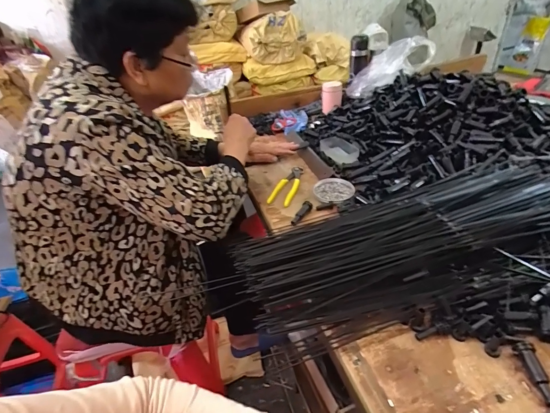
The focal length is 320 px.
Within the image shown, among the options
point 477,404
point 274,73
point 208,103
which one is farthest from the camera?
point 274,73

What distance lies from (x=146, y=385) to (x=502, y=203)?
0.57m

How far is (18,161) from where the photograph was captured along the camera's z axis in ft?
1.90

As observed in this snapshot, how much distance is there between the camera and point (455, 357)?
0.41 metres

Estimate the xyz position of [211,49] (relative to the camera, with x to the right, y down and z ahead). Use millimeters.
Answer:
(-401, -993, 2050)

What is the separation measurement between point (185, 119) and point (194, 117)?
94mm

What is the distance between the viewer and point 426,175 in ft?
2.31

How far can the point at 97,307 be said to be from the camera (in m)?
0.69

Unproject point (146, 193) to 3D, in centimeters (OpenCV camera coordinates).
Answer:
(-22.7, -2.2, 57.0)

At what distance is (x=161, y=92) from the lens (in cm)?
65.6

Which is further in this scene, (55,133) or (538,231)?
(55,133)

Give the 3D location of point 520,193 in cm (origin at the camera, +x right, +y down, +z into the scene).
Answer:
(39.6, -2.0, 52.0)

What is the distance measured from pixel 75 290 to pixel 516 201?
839mm

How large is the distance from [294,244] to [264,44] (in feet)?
5.33

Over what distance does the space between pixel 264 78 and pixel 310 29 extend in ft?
2.55

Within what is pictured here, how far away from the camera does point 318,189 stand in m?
0.76

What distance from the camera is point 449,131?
76.2cm

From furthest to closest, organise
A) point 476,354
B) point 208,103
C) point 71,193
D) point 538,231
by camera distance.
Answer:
point 208,103 → point 71,193 → point 538,231 → point 476,354

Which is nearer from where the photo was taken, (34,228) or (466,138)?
(34,228)

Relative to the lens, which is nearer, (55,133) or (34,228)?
(55,133)

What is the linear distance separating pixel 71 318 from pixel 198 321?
0.27 m

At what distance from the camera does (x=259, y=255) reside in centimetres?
70.4

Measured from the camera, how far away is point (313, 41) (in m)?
2.02
